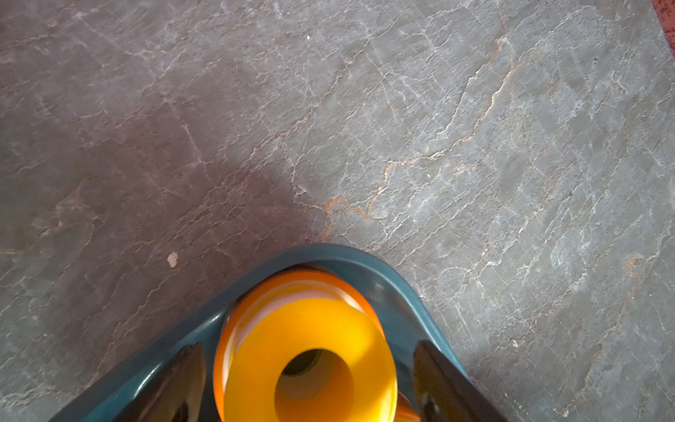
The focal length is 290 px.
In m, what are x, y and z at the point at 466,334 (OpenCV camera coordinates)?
(0.085, 0.077, 0.209)

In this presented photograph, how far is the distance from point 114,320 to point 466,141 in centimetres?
24.1

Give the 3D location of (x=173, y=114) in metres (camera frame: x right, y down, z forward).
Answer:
(-0.093, -0.051, 0.150)

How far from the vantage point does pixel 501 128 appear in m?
0.225

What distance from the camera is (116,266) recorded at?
14.0 centimetres

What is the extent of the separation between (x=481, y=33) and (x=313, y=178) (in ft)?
0.552

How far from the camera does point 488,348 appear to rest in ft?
0.703

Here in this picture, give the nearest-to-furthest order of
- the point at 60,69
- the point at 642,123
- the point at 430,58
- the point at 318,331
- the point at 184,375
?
1. the point at 184,375
2. the point at 318,331
3. the point at 60,69
4. the point at 430,58
5. the point at 642,123

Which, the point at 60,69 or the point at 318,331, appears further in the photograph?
the point at 60,69

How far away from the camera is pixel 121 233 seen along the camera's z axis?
0.462ft

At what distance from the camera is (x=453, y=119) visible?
0.211 meters

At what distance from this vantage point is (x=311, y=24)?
0.178 m

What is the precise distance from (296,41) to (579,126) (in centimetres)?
23.4

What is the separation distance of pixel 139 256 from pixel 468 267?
206 mm

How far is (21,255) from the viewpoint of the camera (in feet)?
0.414

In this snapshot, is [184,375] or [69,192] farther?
[69,192]

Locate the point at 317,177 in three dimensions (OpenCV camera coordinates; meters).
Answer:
(-0.014, -0.020, 0.177)

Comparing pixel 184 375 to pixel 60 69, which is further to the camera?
pixel 60 69

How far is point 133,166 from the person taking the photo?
143 millimetres

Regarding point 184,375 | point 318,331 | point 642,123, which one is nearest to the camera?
point 184,375

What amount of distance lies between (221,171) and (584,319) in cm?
28.3

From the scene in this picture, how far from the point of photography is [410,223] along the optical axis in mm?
197

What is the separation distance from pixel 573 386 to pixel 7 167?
1.247 feet
